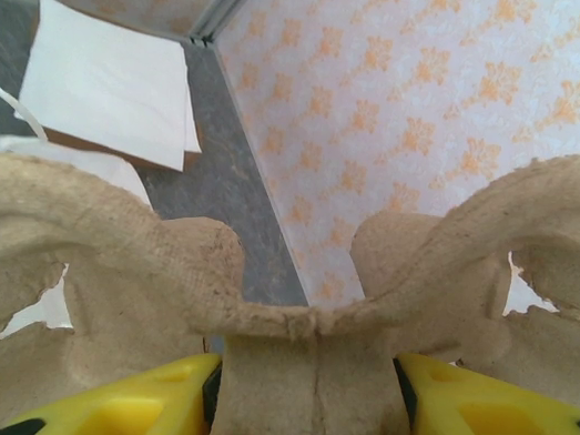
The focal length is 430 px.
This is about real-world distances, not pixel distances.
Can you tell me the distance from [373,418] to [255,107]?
31.37 inches

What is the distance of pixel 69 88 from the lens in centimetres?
54.2

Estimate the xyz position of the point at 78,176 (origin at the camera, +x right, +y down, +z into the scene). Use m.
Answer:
(-0.031, -0.006, 0.064)

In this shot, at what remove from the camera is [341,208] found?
2.292 feet

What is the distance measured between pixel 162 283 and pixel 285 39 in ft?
2.506

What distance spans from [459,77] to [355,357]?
1.853 ft

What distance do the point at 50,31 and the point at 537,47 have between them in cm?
60.1

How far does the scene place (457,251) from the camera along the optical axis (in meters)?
0.066

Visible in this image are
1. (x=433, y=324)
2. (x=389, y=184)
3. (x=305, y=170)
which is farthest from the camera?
(x=305, y=170)

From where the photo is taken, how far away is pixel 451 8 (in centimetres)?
55.2

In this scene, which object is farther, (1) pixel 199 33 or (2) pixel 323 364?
(1) pixel 199 33

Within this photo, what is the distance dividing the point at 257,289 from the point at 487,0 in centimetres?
50.4

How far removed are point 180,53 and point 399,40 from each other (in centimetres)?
34.4

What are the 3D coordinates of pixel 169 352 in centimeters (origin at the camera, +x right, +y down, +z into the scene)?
(-2.7, 3.0, 9.8)

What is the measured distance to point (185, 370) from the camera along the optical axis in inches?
3.23

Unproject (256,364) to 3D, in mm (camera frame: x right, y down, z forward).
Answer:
(-5, 23, 69)

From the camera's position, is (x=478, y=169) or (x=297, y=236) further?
(x=297, y=236)

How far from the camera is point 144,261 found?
0.065 metres

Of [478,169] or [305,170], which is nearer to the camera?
[478,169]

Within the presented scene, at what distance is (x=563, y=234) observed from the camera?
0.236 ft

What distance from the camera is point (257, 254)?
0.703 metres

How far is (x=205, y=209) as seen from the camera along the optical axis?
674 mm

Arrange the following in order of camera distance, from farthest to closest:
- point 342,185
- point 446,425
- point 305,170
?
point 305,170, point 342,185, point 446,425
